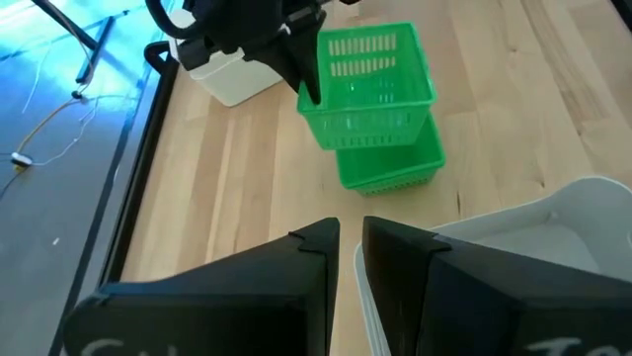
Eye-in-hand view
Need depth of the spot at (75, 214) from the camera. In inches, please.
68.9 inches.
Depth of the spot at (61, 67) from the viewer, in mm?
2532 millimetres.
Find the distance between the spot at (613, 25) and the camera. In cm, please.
36.8 centimetres.
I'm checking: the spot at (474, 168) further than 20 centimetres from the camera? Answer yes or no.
Yes.
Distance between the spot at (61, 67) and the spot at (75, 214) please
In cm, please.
151.7 centimetres.
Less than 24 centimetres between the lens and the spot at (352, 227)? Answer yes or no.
No.
